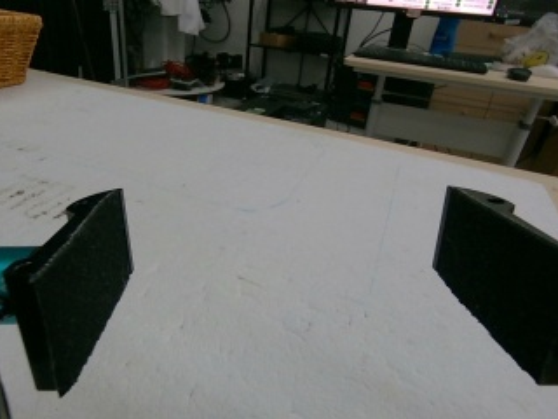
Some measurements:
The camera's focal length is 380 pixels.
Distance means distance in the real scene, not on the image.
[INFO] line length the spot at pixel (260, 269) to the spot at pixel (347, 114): 106in
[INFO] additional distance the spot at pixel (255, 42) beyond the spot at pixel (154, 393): 122in
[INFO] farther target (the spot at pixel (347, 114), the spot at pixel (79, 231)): the spot at pixel (347, 114)
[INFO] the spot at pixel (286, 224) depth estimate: 10in
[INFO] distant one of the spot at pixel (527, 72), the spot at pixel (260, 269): the spot at pixel (527, 72)
